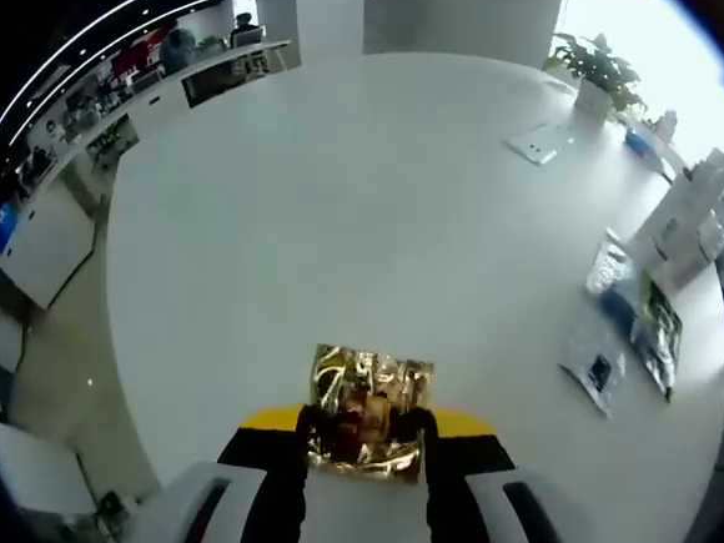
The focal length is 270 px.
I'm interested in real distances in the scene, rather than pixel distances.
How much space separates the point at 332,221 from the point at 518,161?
0.222m

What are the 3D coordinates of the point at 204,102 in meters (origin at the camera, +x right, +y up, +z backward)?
(-0.346, 0.376, -0.414)

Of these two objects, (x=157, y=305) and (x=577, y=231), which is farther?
(x=577, y=231)

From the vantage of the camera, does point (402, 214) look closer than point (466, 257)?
No

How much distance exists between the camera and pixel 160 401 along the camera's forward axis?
11.3 cm

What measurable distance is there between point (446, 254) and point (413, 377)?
84 mm

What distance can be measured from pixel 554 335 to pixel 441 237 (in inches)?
4.01

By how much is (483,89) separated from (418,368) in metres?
0.570

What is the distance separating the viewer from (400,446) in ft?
0.326

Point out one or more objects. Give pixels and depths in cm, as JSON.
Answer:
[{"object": "white table", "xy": [357, 212], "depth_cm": 18.8}]

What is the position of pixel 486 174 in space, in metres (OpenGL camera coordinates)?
(0.117, 0.095, -0.220)

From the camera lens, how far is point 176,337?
0.449ft

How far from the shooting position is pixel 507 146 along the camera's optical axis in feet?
0.850

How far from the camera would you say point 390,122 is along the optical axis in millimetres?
276

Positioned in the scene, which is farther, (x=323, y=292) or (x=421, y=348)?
(x=323, y=292)

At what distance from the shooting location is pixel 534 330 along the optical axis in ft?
0.443

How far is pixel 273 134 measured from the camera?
270 mm

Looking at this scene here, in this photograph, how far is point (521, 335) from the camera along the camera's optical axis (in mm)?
134
